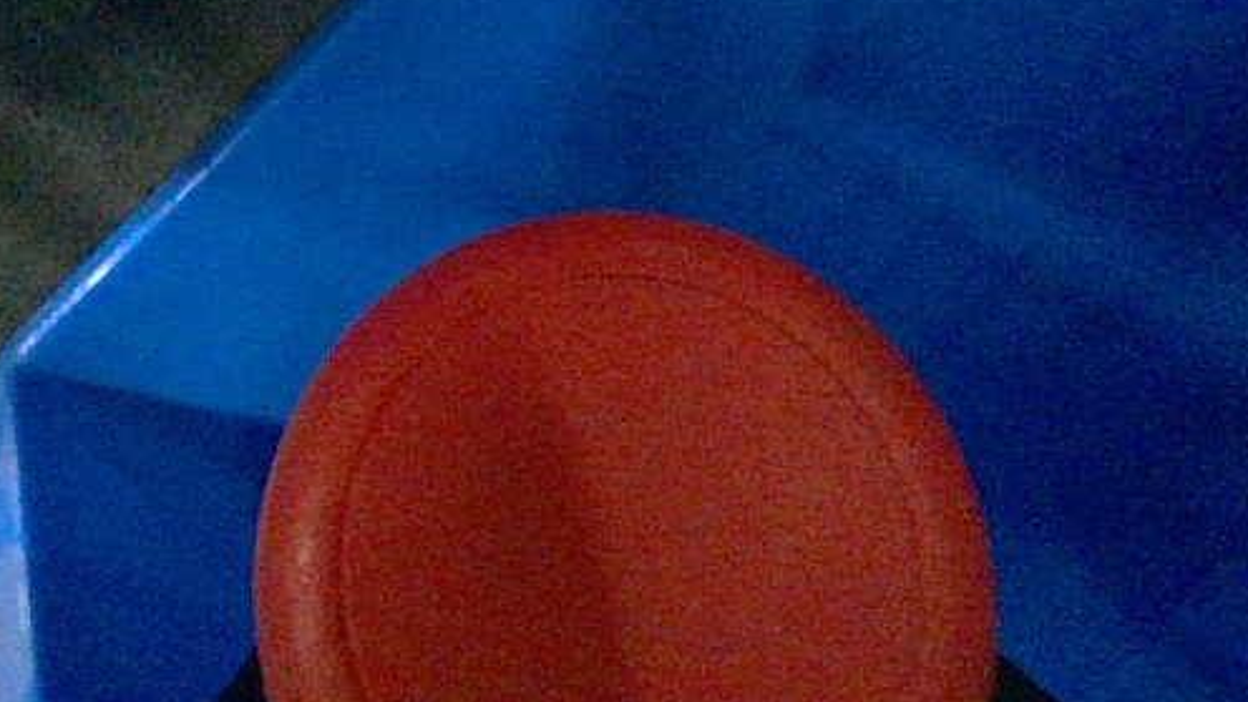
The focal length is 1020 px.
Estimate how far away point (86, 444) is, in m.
0.294
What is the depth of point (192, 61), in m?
0.341
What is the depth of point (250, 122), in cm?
30.5
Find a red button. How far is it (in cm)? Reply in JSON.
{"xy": [625, 499], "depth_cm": 6.4}
